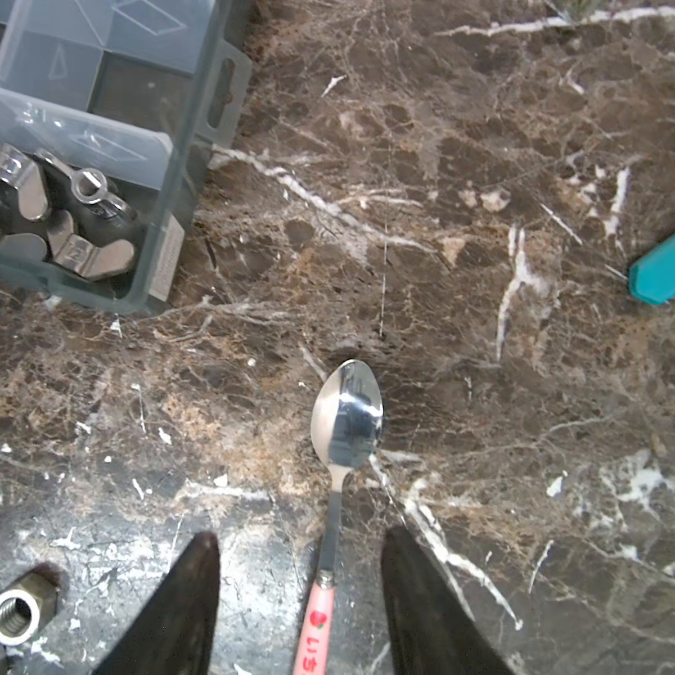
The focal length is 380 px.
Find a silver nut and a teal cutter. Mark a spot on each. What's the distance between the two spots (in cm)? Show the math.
Silver nut: pixel (22, 608), depth: about 18.3 cm
Teal cutter: pixel (660, 268), depth: about 20.3 cm
Offset across the image: about 36.3 cm
Depth offset = 20.3 - 18.3 = 2.0 cm
Straight-line distance = sqrt(offset across the image^2 + depth offset^2) = sqrt(36.3^2 + 2.0^2) = 36.4 cm
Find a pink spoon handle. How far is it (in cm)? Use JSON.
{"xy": [311, 645], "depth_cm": 17.3}
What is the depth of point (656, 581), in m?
0.196
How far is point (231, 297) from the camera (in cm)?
20.3
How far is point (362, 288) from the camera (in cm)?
20.6
